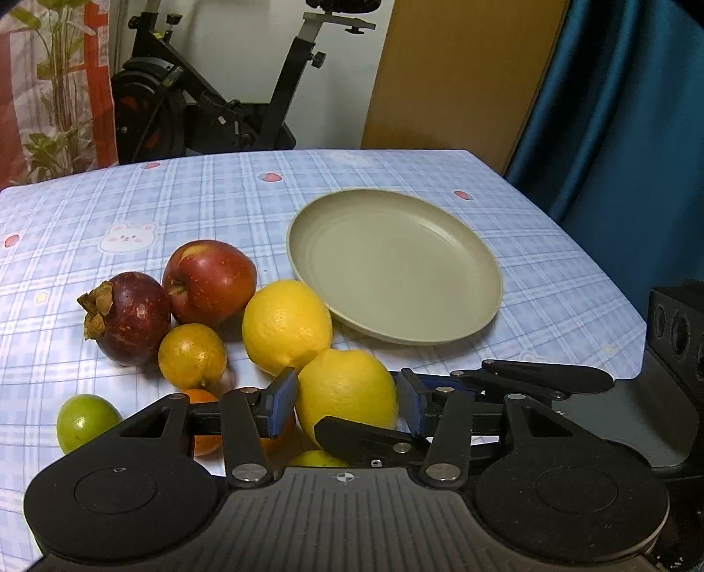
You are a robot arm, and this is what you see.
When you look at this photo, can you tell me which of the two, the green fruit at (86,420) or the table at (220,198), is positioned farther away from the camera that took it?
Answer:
The table.
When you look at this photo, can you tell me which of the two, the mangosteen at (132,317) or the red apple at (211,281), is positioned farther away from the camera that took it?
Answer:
The red apple.
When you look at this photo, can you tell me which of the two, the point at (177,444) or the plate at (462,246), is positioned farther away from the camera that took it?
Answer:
The plate at (462,246).
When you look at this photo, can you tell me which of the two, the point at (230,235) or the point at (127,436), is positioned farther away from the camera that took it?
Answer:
The point at (230,235).
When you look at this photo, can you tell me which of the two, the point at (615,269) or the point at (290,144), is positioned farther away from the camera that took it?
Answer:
The point at (290,144).
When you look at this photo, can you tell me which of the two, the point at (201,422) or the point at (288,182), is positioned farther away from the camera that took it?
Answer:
The point at (288,182).
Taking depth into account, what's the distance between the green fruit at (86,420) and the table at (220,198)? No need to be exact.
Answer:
0.28 m.
